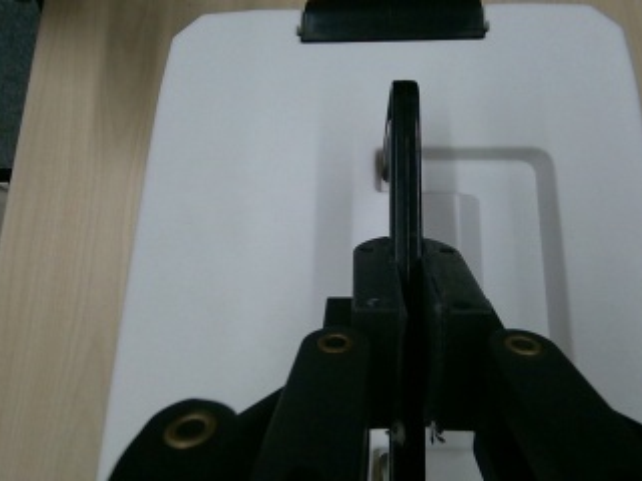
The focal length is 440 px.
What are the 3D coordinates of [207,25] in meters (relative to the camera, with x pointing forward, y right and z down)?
(0.170, -0.043, -0.082)

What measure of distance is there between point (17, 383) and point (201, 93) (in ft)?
0.767

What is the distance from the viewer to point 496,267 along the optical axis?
125mm

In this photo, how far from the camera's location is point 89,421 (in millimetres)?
275

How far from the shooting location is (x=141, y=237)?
0.140 meters

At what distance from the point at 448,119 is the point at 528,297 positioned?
0.207 ft

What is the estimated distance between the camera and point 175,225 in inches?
5.51

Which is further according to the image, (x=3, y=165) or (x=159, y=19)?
(x=3, y=165)

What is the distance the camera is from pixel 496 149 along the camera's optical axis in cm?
13.6

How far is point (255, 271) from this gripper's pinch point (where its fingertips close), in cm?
4.1

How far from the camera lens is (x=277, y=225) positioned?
0.133m

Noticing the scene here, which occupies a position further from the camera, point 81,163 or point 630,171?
point 81,163

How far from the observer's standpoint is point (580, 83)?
142 millimetres

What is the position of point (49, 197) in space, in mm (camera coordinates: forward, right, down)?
(314, -185, -30)

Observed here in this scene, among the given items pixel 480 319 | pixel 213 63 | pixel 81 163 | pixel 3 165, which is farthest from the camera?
pixel 3 165

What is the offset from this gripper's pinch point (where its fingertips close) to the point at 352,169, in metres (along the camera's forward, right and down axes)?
(0.027, -0.009, -0.031)

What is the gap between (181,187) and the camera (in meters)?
0.145

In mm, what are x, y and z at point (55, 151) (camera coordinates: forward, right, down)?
(323, -187, -63)

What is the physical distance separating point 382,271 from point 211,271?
0.205 feet

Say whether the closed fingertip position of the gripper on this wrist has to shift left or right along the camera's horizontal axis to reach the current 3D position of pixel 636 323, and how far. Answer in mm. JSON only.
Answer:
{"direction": "right", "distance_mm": 68}

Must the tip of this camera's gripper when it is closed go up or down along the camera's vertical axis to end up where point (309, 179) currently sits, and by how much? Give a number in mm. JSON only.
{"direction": "up", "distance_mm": 28}

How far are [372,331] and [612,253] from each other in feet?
0.294

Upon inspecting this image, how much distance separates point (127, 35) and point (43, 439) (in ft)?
0.949

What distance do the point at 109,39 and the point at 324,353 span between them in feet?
1.206

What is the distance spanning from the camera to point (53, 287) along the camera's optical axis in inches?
11.70

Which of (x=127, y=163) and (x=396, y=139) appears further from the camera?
(x=127, y=163)

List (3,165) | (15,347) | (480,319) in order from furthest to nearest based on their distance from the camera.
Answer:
1. (3,165)
2. (15,347)
3. (480,319)
